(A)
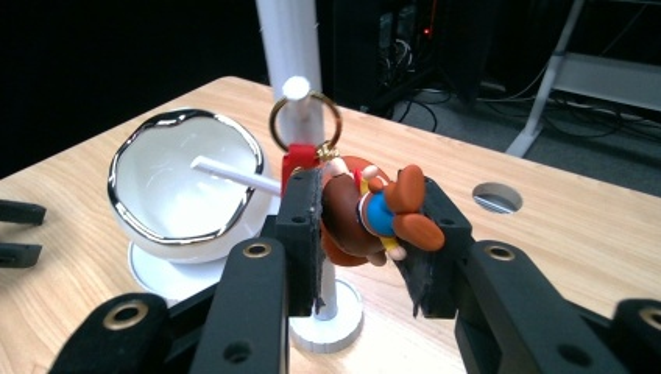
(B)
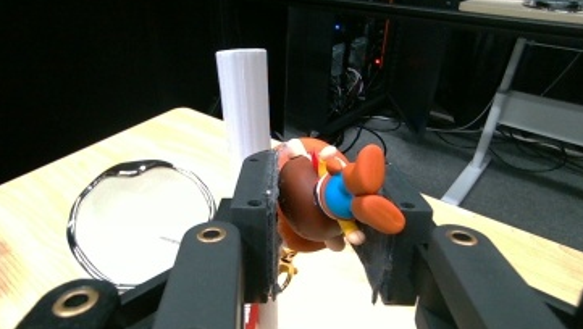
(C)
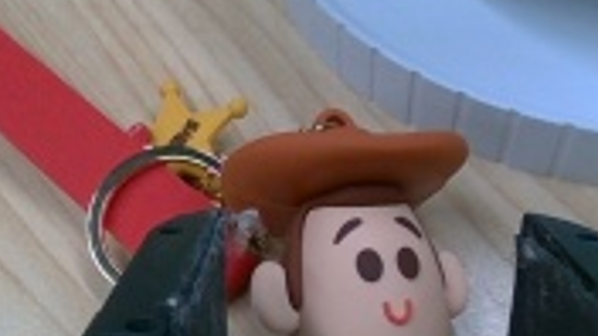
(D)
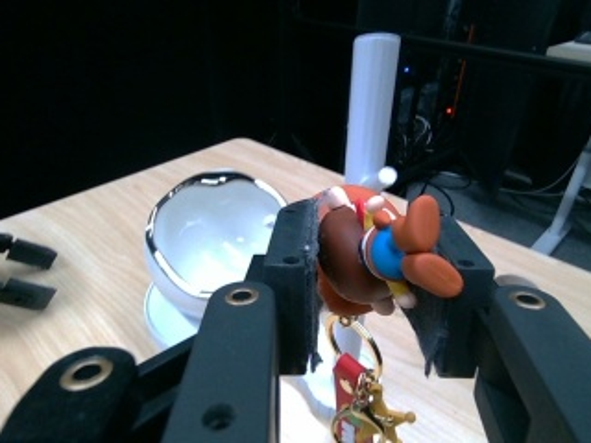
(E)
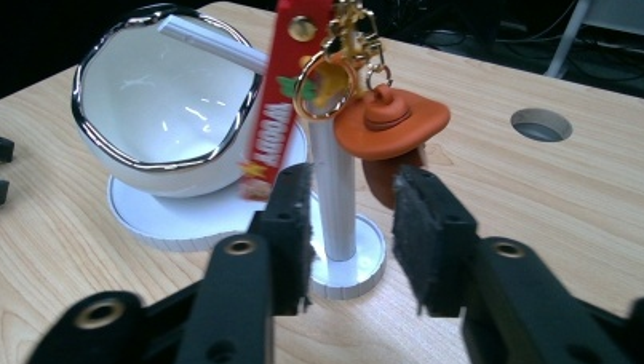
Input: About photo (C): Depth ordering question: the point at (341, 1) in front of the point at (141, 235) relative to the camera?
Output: no
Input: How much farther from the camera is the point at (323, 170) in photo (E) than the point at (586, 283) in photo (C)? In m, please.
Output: 0.082
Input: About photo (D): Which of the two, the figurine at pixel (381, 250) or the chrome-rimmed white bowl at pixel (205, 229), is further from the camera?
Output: chrome-rimmed white bowl
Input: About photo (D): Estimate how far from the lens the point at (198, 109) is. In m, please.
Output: 1.171
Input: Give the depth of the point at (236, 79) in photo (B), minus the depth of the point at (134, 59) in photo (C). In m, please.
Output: -0.039
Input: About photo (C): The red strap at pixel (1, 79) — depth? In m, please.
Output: 0.156
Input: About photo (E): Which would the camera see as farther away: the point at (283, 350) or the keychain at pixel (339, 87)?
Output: point at (283, 350)
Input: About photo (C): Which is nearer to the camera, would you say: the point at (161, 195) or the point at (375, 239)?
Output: point at (375, 239)
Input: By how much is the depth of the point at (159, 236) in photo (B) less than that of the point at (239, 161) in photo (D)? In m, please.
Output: 0.336
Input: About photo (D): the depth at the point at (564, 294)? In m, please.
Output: 0.400
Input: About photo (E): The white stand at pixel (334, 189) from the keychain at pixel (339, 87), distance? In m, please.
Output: 0.059
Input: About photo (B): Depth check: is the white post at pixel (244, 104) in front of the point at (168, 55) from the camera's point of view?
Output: yes
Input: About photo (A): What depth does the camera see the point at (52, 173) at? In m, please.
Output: 0.458
